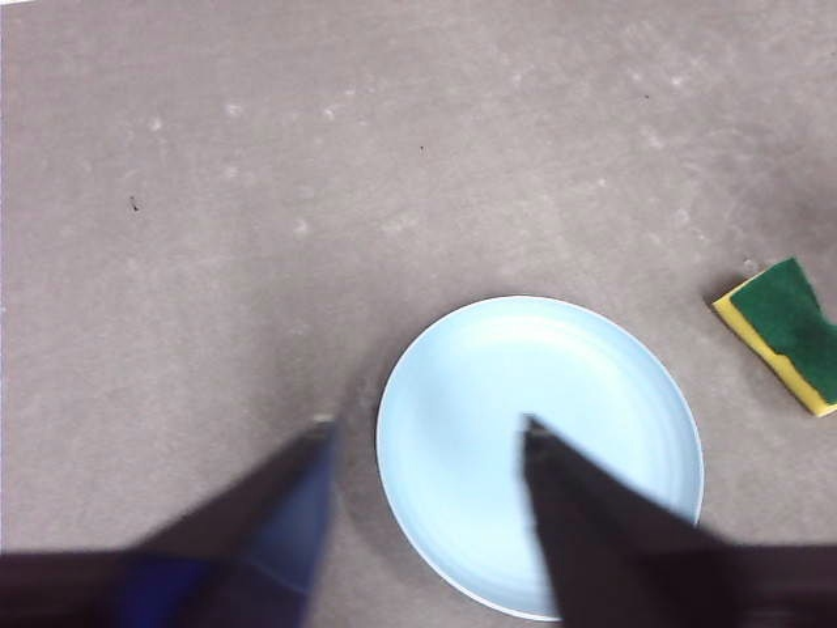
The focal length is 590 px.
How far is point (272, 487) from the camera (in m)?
0.096
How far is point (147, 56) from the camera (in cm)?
55.4
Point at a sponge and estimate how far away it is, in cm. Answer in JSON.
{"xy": [774, 313], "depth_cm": 42.4}
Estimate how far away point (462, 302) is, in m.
0.444
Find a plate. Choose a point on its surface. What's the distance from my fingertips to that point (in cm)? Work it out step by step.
Where the fingertips would meet: pixel (428, 435), depth ≈ 13.3 cm
Plate: pixel (501, 359), depth ≈ 41.5 cm
Ahead = object depth − fingertip depth = 41.5 − 13.3 = 28.2 cm
Right of the fingertips ≈ 5.1 cm
Down from the fingertips ≈ 0.4 cm
Total distance = √(ahead² + right² + down²) = √(28.2² + 5.1² + 0.4²) = 28.7 cm
